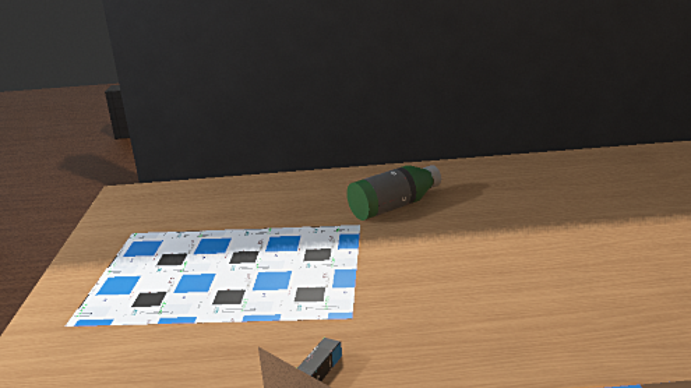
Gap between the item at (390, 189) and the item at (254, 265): 9mm
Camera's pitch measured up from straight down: 66°
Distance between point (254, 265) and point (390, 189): 202mm
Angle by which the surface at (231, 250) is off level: 0°
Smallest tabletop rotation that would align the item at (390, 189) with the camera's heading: 59°
